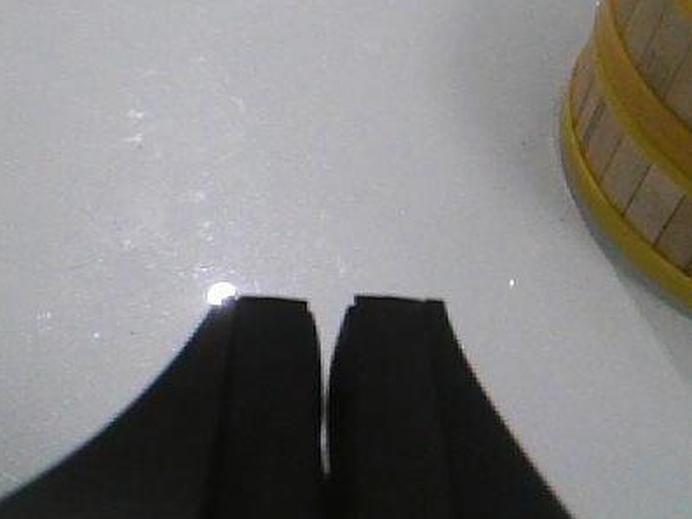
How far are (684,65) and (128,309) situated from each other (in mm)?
232

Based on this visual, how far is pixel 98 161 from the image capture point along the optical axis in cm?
38.7

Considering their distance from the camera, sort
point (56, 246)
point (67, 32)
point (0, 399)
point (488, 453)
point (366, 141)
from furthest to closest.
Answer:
point (67, 32)
point (366, 141)
point (56, 246)
point (0, 399)
point (488, 453)

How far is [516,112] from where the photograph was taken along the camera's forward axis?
1.390 feet

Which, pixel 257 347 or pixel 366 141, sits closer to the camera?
pixel 257 347

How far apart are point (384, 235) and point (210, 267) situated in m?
0.077

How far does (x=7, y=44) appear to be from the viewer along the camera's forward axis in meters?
0.425

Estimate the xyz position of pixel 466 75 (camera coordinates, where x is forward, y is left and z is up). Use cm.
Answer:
(43.6, -6.2, 9.5)

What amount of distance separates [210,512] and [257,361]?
2.6 cm

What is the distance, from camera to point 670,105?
320 millimetres

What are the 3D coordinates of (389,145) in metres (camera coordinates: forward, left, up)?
(0.405, -0.021, 0.054)

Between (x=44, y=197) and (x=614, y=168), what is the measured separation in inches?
9.73

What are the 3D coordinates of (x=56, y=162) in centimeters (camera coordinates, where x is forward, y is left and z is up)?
(38.5, 13.2, 4.4)

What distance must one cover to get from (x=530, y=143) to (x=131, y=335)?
0.207 metres

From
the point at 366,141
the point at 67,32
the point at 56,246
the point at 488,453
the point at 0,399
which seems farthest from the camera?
the point at 67,32

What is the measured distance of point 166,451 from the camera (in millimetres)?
81

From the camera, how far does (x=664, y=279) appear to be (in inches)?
14.30

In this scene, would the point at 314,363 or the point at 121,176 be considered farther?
the point at 121,176

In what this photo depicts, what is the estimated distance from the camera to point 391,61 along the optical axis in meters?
0.438

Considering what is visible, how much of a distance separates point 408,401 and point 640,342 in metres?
0.287

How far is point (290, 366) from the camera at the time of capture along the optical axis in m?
0.100

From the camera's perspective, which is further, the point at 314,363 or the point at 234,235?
the point at 234,235

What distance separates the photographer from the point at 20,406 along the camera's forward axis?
12.68 inches
